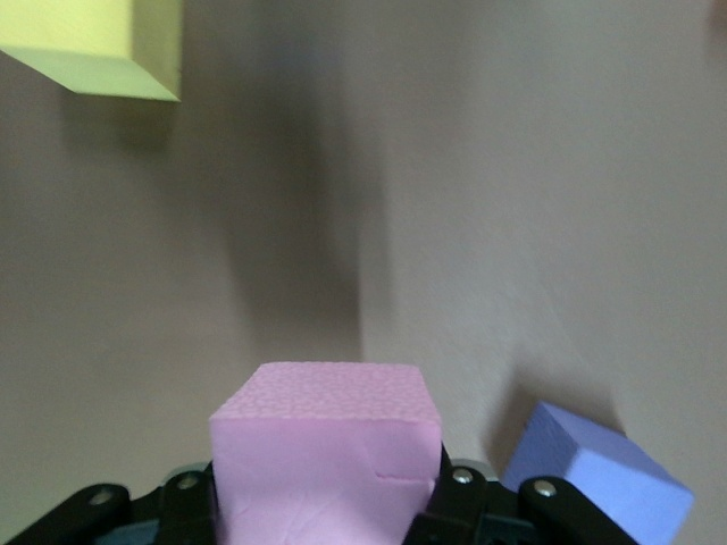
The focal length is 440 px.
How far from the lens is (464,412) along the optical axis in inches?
10.35

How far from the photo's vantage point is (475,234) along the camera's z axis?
0.25m

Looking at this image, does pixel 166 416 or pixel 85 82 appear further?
pixel 166 416

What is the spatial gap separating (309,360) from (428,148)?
0.14 m

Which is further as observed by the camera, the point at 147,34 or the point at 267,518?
the point at 147,34

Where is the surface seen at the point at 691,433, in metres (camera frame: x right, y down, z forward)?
(0.194, 0.095, 0.260)

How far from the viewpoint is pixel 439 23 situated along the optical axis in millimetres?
243

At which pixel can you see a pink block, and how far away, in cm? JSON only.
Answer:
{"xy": [327, 449], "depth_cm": 10.7}

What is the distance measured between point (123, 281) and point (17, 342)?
3.09 inches

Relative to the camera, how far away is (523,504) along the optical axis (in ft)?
0.35

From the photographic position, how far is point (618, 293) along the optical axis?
0.25m

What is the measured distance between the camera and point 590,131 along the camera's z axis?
0.803 ft

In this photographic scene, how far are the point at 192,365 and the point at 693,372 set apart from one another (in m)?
0.30

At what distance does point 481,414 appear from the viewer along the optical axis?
262 millimetres

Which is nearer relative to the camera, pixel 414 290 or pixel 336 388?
pixel 336 388

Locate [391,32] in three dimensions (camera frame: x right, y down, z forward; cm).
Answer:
(1.4, -13.6, 24.4)

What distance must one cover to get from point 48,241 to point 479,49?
0.28 meters

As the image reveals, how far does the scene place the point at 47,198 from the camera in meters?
0.26
